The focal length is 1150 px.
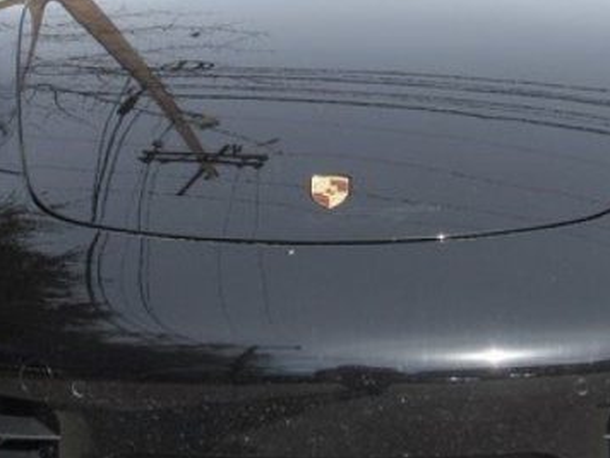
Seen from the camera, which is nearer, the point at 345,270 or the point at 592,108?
the point at 345,270

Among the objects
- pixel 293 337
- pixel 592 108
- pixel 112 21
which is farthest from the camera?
pixel 112 21

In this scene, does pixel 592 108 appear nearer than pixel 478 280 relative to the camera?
No

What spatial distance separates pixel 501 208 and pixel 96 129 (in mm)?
757

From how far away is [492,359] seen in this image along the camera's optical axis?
5.50 ft

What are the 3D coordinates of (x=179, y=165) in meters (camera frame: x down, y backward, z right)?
(-0.11, -2.00, -0.22)

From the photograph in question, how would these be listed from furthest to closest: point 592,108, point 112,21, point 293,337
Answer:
point 112,21
point 592,108
point 293,337

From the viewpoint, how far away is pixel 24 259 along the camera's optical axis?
1.86 metres

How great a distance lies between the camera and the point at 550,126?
2070mm

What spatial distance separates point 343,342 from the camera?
169 cm

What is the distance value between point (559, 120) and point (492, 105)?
4.9 inches

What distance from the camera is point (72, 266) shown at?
184 centimetres

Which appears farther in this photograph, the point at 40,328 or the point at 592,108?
the point at 592,108

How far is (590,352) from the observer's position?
1689 millimetres

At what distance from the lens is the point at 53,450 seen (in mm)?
1767

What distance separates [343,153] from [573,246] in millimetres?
434

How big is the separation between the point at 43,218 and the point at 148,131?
0.91ft

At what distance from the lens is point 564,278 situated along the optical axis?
1.75 meters

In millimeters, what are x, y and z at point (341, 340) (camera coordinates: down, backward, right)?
(162, -1692, 54)

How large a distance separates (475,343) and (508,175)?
0.38 m

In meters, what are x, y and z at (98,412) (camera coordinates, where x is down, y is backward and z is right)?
(0.27, -1.73, -0.31)

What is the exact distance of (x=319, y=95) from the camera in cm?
216

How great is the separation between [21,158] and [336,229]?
612mm
